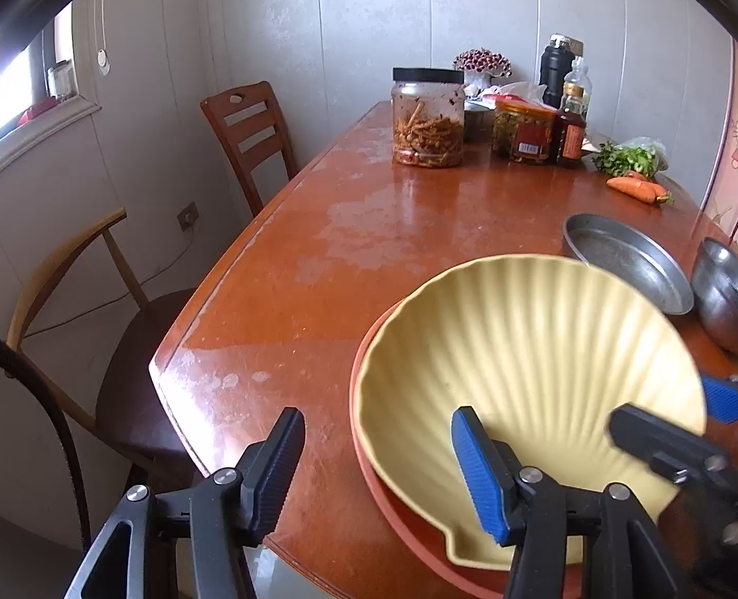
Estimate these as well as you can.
Input: For this photo, is the yellow shell-shaped plate seen at (529, 363) or the orange bowl seen at (384, 492) closer to the camera?
Output: the orange bowl
Input: At what distance from the camera does the point at (523, 167) appear?
Output: 40.9 cm
Input: Find the difference in distance from the camera, the point at (348, 321) versus the point at (428, 539).
Output: 11.0 cm
